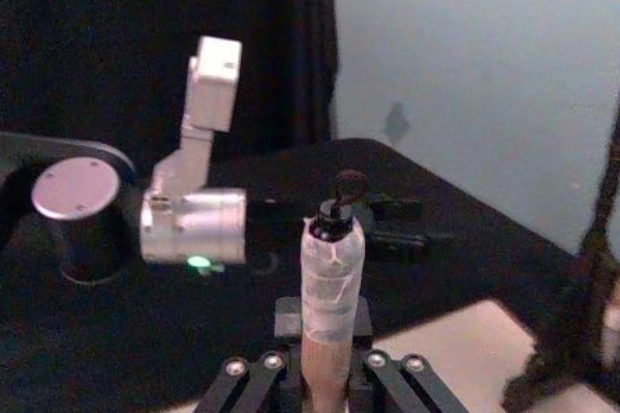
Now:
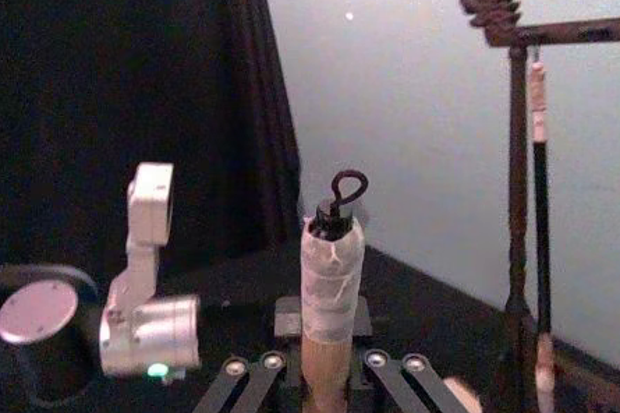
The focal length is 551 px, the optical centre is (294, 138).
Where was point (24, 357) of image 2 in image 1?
[59, 233]
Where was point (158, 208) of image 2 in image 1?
[223, 89]
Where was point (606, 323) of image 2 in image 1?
out of view
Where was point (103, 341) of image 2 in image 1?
[145, 226]
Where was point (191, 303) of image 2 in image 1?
[239, 197]
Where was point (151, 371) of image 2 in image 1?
[190, 262]
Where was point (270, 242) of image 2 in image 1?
[299, 141]
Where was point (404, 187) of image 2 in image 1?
[455, 99]
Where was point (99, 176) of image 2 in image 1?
[131, 53]
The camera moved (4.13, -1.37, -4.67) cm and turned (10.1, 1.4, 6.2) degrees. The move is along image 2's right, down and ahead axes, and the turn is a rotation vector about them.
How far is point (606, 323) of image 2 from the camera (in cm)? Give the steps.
Same point in image 1: out of view, so can't triangulate
Estimated depth: about 54.0 cm
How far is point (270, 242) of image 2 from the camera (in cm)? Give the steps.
Same point in image 1: (299, 141)
Lens distortion: small
Without the rotation = (299, 141) rotated by (-10.1, -1.4, -6.2) degrees = (291, 239)
Shift in x = 291 - 270 = 21 px
Pixels from centre = 291 - 294 = -3 px
Depth = (focal length * move right - pixels from centre * move ahead) / shift = (551 * 4.13 - (-3) * (-4.67)) / 21 = (2275.63 - 14.01) / 21 = 2261.62 / 21 = 107.7 cm
